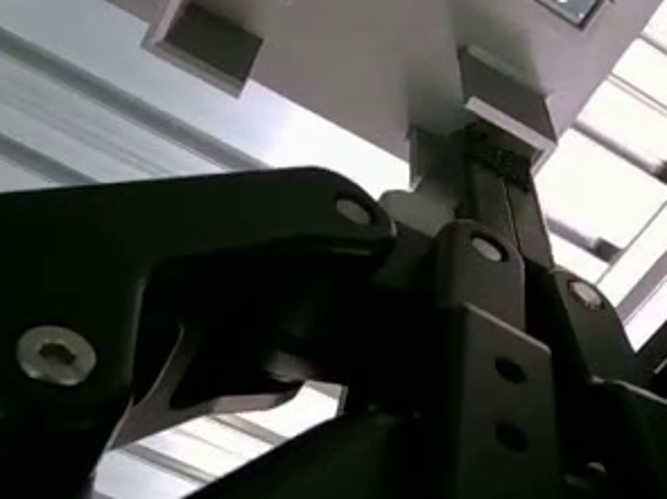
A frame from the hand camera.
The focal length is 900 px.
What's the camera depth reading for the point at (322, 217)?
117 mm

I'm trying to figure out if the point at (552, 71) or the point at (466, 357) is closer to the camera. Which?
the point at (466, 357)

How far off is the point at (184, 145) from whoever took this picture?
337 mm

Guess how far the point at (414, 91) is from the lens.
312 mm

distance the point at (414, 91) and the point at (322, 217)
203 mm

Estimate the distance from the camera to the point at (371, 141).
324 mm

